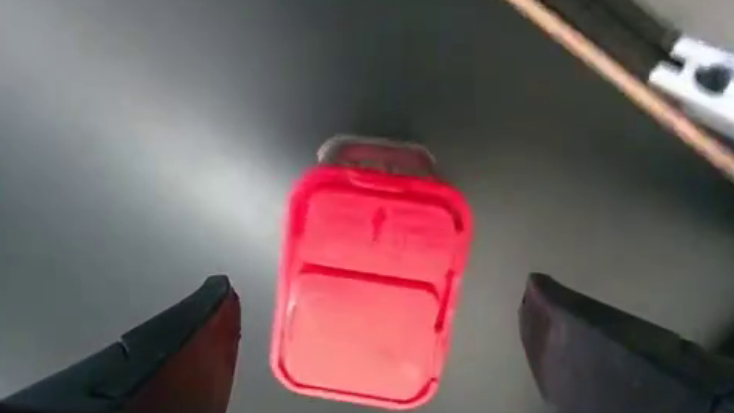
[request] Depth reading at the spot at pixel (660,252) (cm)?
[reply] Around 22.4 centimetres.
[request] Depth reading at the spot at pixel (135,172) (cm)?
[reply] Around 20.5 centimetres.
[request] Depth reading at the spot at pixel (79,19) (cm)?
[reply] Around 18.9 centimetres.
